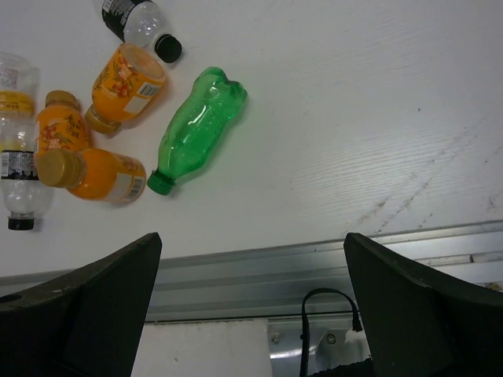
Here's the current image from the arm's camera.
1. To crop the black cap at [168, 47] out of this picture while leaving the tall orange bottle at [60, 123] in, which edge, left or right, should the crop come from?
Right
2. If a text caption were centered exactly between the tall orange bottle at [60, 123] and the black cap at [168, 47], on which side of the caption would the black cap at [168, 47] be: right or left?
Right
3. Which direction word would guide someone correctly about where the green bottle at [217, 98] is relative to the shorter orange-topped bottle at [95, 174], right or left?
Right
